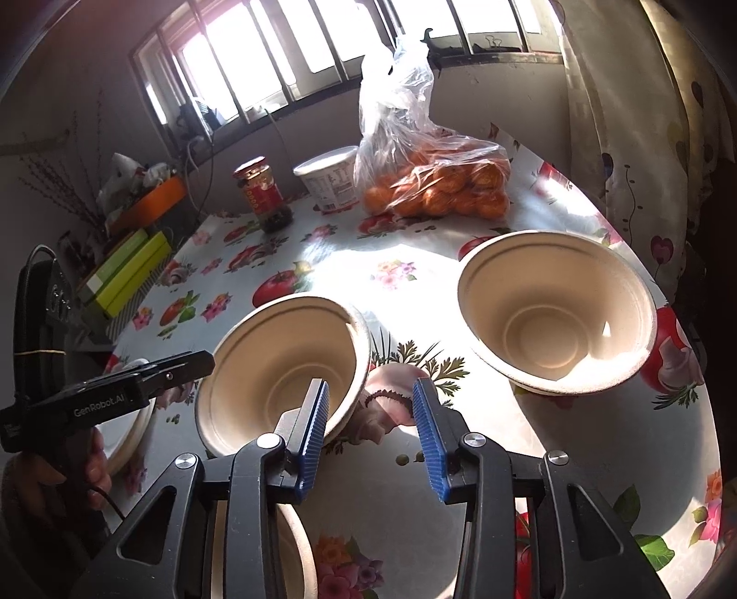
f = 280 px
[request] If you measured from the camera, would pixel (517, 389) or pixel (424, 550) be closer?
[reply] pixel (424, 550)
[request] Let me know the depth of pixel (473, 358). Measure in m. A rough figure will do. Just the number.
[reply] 0.18
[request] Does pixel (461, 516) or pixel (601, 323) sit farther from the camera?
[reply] pixel (601, 323)
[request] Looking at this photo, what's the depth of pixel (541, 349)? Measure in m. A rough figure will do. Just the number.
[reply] 0.16
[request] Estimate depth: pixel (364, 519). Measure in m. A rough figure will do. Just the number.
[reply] 0.13
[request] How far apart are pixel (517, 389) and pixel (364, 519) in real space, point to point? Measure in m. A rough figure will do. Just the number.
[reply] 0.12
